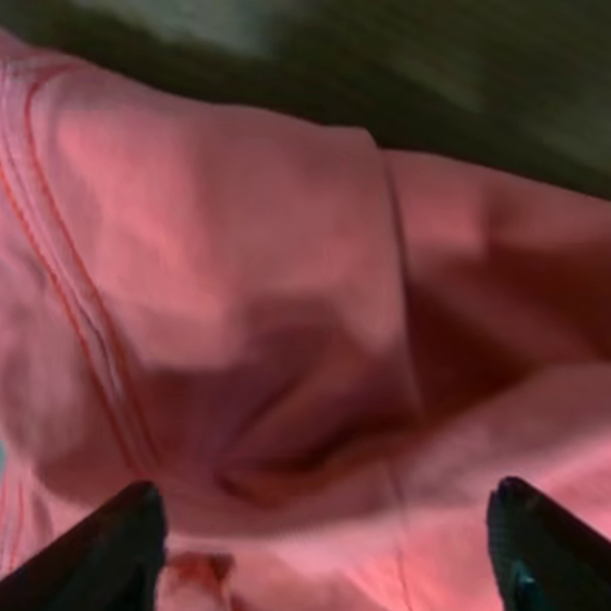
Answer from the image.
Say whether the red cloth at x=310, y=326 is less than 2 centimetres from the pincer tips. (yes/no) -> No
